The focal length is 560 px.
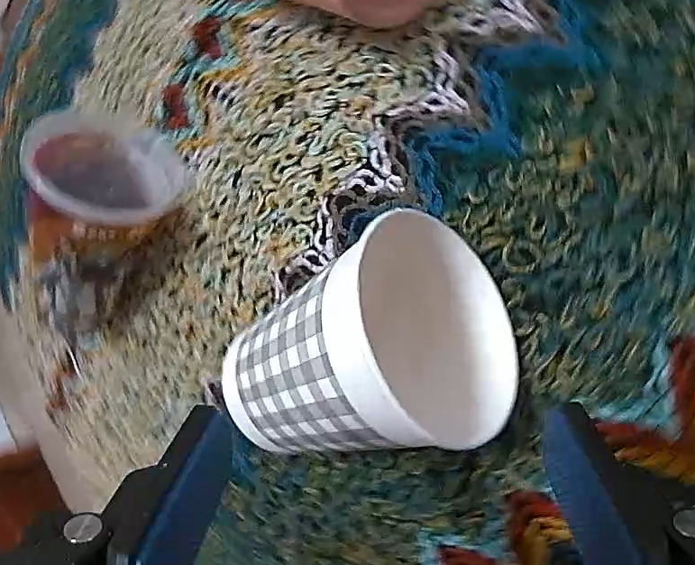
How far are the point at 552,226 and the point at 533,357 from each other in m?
0.045

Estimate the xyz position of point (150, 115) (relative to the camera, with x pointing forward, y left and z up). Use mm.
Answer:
(299, 116, 95)

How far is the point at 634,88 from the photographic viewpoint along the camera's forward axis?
0.155 m

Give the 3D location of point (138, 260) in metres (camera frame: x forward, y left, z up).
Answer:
(0.307, 0.121, 0.012)

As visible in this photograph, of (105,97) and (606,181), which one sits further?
(105,97)

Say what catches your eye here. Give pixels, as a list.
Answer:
- grey-checked white paper cup (373, 344)

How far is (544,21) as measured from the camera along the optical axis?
172mm

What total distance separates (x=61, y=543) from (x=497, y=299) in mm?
144

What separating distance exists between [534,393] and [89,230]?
0.204 metres

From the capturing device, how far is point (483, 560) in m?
0.197

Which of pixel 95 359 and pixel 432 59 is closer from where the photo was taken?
pixel 432 59

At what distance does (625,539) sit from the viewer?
0.241ft

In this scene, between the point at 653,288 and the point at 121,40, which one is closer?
the point at 653,288

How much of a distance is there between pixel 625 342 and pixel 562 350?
0.86 inches

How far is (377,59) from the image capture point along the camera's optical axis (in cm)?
21.1

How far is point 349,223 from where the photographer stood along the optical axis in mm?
223

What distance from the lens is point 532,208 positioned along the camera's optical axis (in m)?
0.180

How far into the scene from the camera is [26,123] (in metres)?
0.419
